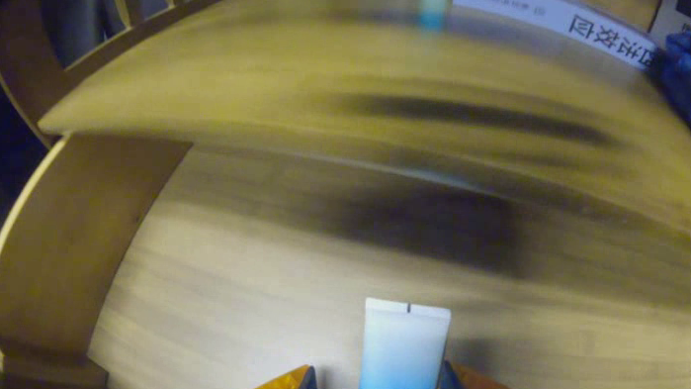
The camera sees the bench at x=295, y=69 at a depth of 4.7in.
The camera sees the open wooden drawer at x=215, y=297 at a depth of 7.4in.
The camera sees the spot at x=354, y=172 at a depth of 9.3in.
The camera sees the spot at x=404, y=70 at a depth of 4.4in.
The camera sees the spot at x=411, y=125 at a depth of 3.6in.
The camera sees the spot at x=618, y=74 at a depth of 5.2in.
